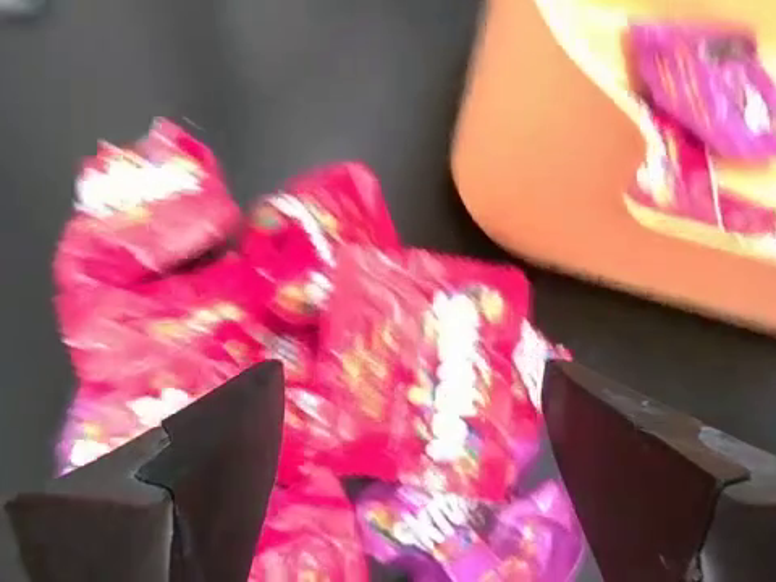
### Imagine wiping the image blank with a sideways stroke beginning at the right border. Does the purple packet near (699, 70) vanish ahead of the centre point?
yes

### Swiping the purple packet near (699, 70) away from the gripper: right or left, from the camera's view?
right

